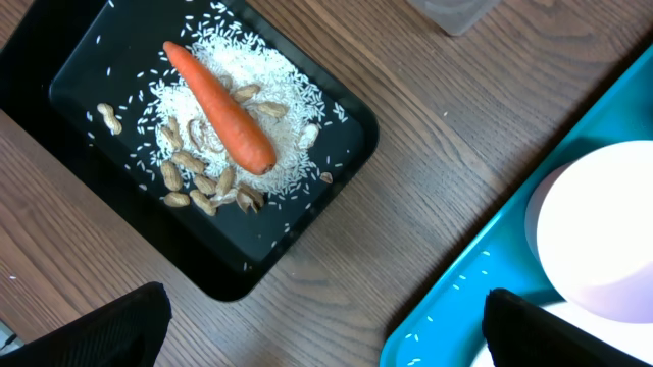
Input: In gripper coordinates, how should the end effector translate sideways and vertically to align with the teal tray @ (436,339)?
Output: 9.2 centimetres to the right / 16.6 centimetres down
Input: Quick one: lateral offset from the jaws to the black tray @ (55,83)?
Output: 24.6 centimetres to the left
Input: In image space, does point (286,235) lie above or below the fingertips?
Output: above
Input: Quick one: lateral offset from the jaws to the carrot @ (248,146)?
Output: 5.7 centimetres to the left
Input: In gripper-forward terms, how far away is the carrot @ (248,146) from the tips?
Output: roughly 15.8 centimetres
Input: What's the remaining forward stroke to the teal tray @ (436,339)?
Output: roughly 12.0 centimetres
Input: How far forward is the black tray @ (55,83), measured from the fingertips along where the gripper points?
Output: roughly 23.5 centimetres
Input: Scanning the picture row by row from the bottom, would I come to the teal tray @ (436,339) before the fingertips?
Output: yes
